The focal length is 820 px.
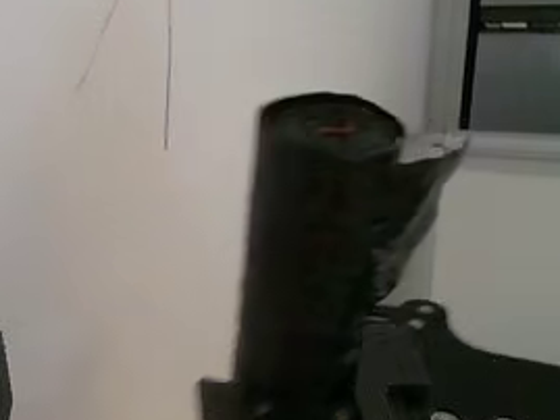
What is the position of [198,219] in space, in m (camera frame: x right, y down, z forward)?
(-0.049, 0.006, 0.486)

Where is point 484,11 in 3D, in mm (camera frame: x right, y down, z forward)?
(335, -329, 1467)

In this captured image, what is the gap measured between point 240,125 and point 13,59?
0.257 meters

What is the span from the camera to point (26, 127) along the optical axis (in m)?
0.300

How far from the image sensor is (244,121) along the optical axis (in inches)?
21.08

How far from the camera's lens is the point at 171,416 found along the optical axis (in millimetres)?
487

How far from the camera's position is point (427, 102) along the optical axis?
4.776 ft

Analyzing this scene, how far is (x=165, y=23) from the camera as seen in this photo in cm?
40.1

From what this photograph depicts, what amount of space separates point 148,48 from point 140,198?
73 millimetres

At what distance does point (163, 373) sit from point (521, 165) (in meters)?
0.610

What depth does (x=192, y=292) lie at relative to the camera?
497 mm

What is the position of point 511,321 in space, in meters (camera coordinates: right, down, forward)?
(0.265, 0.131, 0.990)

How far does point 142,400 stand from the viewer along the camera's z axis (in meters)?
0.443

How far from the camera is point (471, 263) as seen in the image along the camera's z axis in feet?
3.262

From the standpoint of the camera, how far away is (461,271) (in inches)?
39.39
